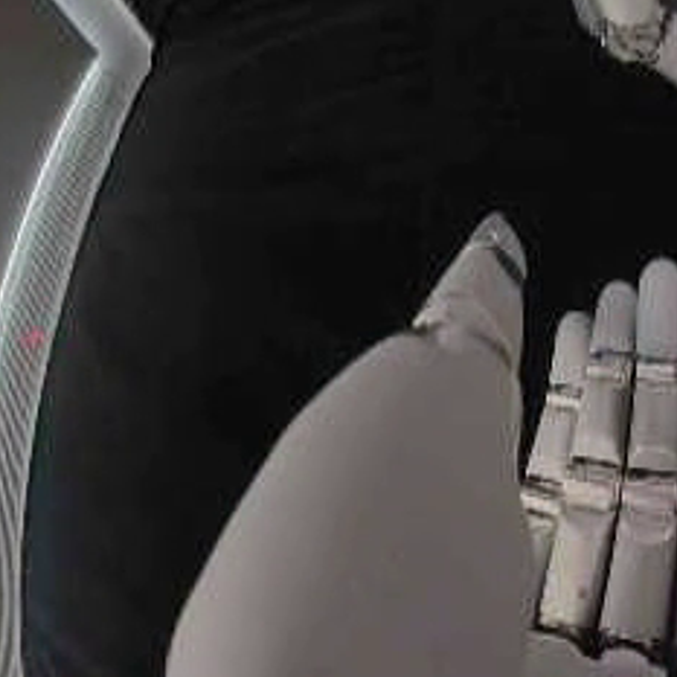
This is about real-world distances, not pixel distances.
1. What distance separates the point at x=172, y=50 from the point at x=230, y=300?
1.527 m.
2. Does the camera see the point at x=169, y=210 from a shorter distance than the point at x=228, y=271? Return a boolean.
False
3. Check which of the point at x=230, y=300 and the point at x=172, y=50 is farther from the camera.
The point at x=172, y=50.
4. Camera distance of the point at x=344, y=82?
1.098 m.
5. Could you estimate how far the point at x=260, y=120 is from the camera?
1.252 m.
